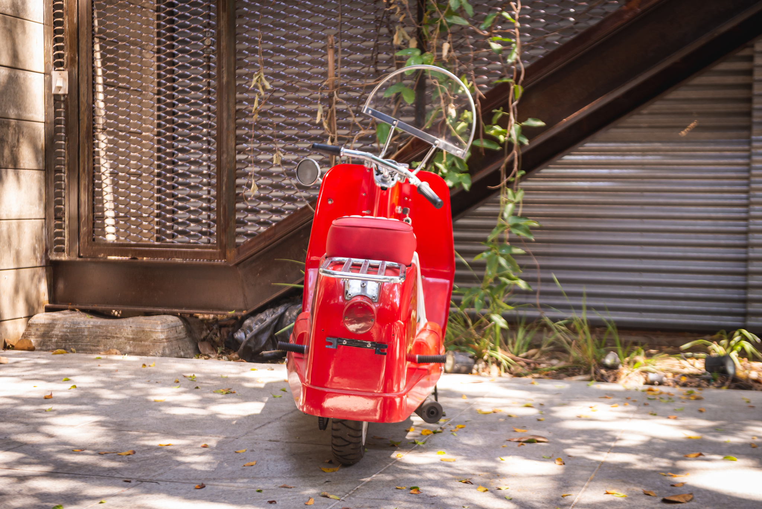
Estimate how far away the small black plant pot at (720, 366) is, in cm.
423.0
